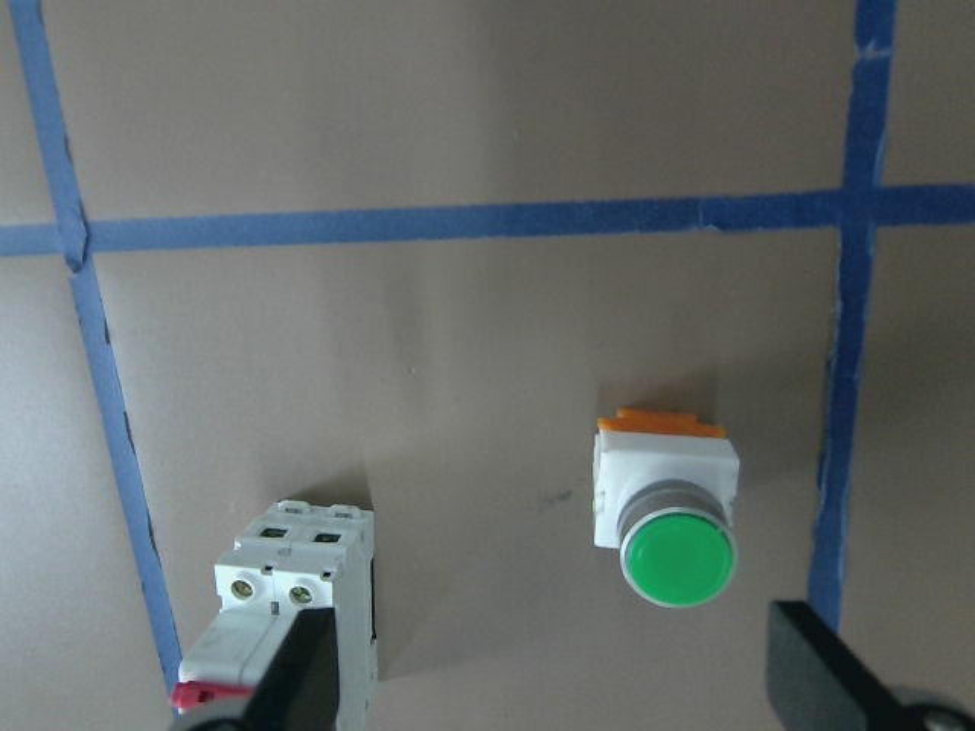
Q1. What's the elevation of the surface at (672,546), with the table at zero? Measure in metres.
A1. 0.062

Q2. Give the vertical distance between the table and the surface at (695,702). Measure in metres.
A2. 0.000

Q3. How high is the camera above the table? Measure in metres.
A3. 0.210

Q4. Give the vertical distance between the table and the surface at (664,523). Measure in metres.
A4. 0.062

